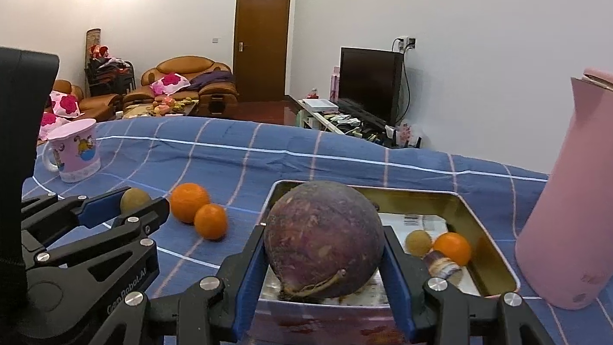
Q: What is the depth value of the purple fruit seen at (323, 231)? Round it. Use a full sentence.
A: From the viewpoint of this photo, the purple fruit seen at (323, 231) is 0.09 meters away.
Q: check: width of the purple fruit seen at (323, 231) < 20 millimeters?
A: Nope.
